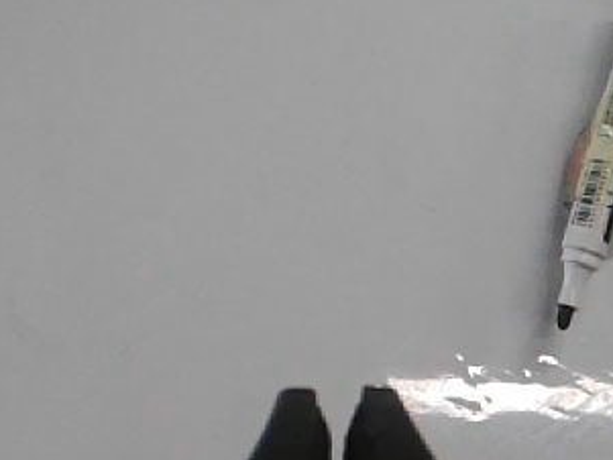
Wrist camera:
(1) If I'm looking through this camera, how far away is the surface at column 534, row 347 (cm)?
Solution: Its depth is about 33.8 cm.
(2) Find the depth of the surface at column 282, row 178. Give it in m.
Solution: The camera is 0.352 m from the surface at column 282, row 178.
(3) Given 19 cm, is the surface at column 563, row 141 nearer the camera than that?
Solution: nope
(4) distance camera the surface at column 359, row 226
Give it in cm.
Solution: Somewhere near 34.8 cm.
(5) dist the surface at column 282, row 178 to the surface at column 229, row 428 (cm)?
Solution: Somewhere around 8.7 cm.
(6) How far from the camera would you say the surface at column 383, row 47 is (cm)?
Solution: I'd estimate 36.4 cm.
